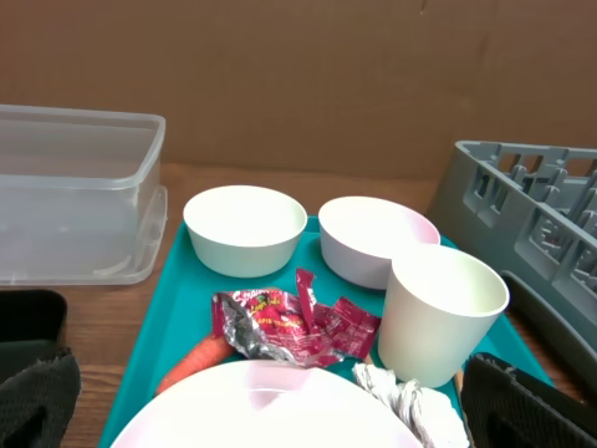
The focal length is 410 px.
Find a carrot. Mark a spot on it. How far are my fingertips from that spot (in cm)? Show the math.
Where the fingertips would meet: at (268, 368), depth ≈ 9.5 cm
Carrot: at (212, 350), depth ≈ 28.2 cm
Ahead = object depth − fingertip depth = 28.2 − 9.5 = 18.7 cm
Right of the fingertips ≈ -4.1 cm
Down from the fingertips ≈ 5.4 cm
Distance = √(ahead² + right² + down²) = √(18.7² + (-4.1)² + 5.4²) = 19.9 cm
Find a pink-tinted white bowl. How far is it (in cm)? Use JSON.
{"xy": [372, 225], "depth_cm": 44.2}
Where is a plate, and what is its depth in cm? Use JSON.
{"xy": [250, 403], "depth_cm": 26.0}
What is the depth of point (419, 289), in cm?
30.9
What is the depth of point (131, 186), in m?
0.30
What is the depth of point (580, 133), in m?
0.61
